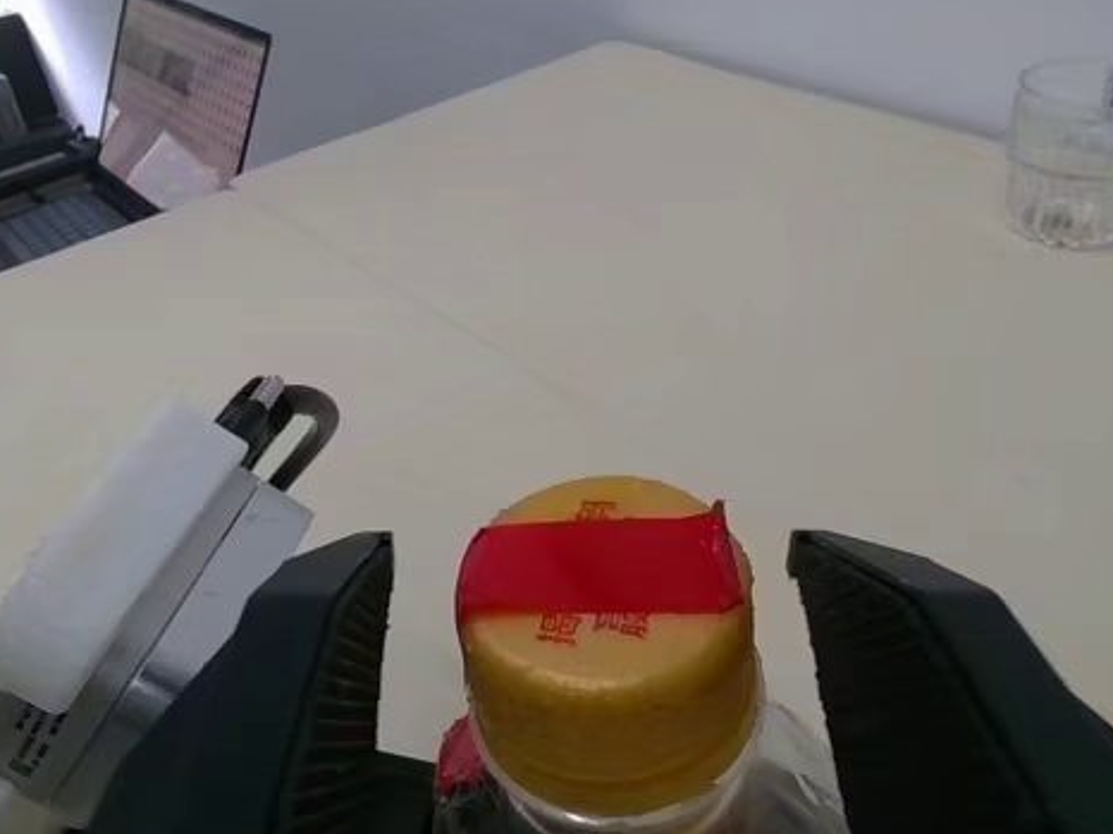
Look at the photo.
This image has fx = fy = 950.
So how far away from us is the yellow cap in this picture, in metres?
=> roughly 0.080 meters
how long is the red label strip seen at (617, 565)
Report lengths in metres.
=> roughly 0.026 meters
Checking: how far is the red label strip seen at (617, 565) from my camera right now, in metres?
=> roughly 0.088 meters
